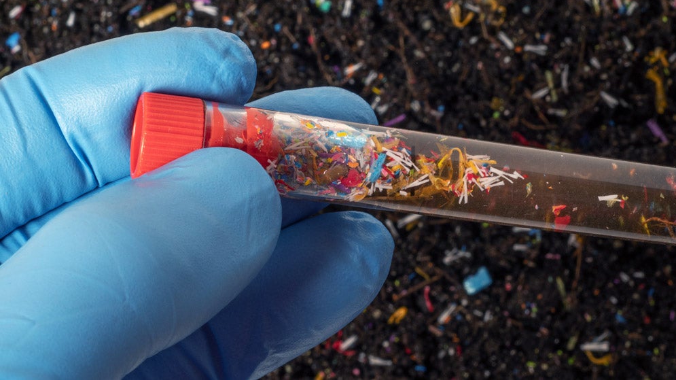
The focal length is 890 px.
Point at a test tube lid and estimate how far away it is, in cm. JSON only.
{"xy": [164, 130], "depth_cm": 16.6}
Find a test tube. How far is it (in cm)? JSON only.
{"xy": [453, 176], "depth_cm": 17.6}
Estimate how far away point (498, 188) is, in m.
0.176
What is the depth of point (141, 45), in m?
0.176
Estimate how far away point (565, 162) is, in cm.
18.1
